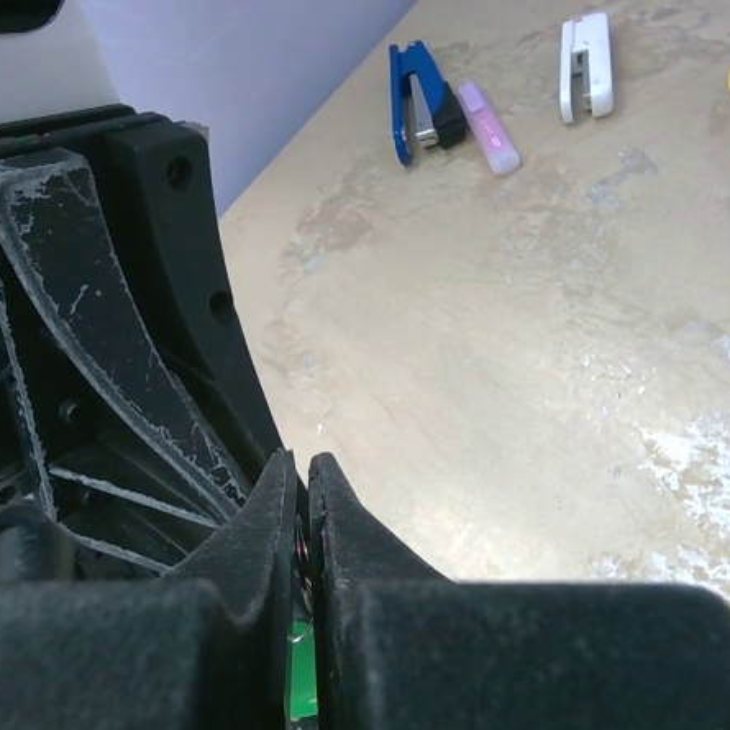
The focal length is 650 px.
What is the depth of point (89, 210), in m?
0.130
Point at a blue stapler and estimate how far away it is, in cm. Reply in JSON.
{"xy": [419, 81], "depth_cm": 61.6}
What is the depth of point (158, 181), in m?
0.141
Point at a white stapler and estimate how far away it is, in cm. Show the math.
Pixel: (586, 36)
Edge pixels: (561, 69), (610, 66)
Apparent size = sqrt((610 - 561)**2 + (69 - 66)**2) = 49 px
Real size ~ 3.8 cm
Distance = focal length * real size / apparent size = 650 * 3.8 / 49 = 50.4 cm
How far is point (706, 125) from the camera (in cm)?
48.0
